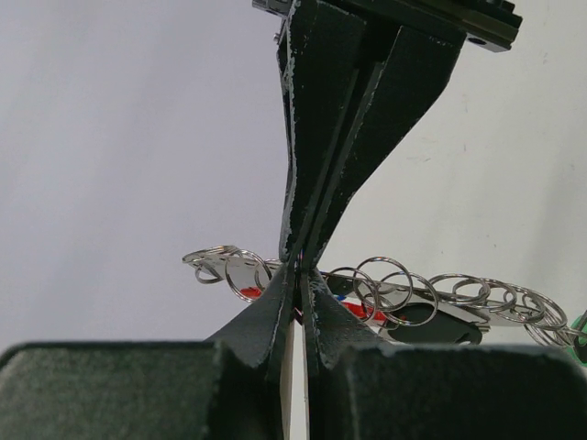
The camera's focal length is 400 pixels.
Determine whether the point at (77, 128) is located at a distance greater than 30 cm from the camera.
Yes

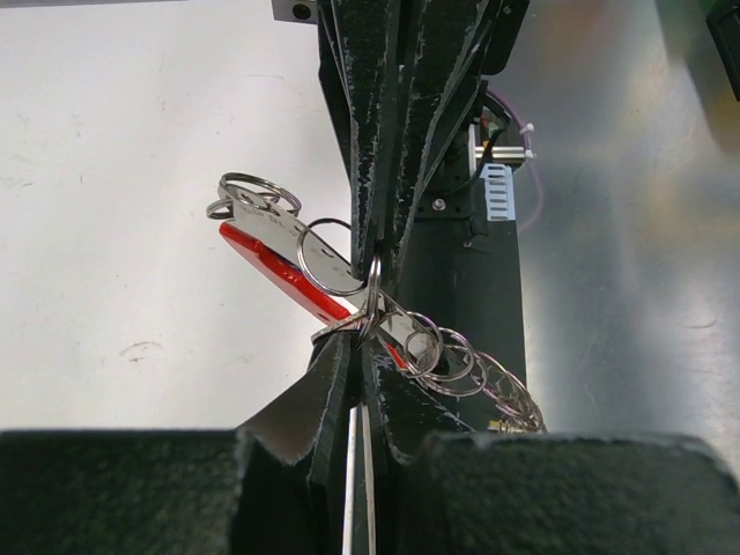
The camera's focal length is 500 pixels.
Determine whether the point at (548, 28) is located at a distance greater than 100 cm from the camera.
No

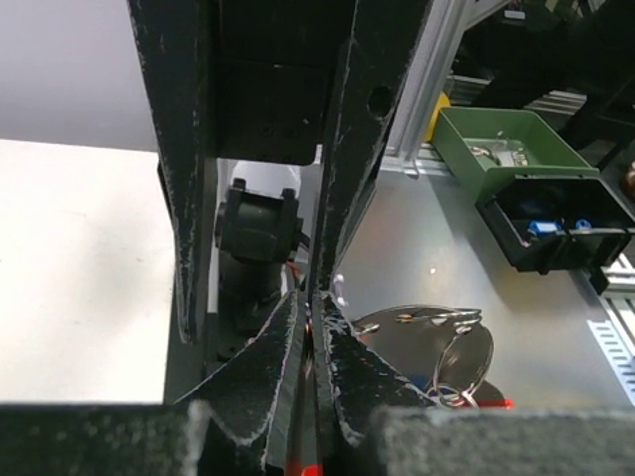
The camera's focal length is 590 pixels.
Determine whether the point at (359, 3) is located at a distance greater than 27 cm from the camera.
No

